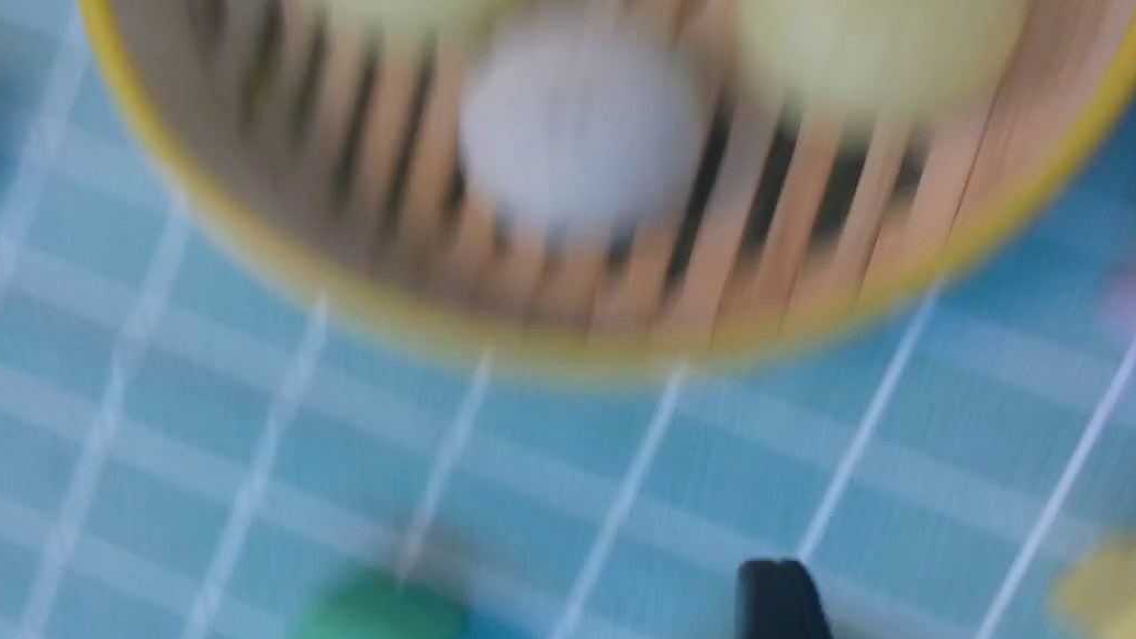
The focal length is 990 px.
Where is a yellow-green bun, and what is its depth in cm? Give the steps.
Position in the image: (876, 48)
Edge pixels: (741, 51), (1013, 51)
Size in the image = 1013 - 741 = 272 px
True size ≈ 5.2 cm
Distance from the camera = focal length × true size / size in the image = 990 × 5.2 / 272 = 18.9 cm
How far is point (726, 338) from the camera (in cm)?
19.6
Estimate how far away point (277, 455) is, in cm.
28.0
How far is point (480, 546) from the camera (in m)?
0.272
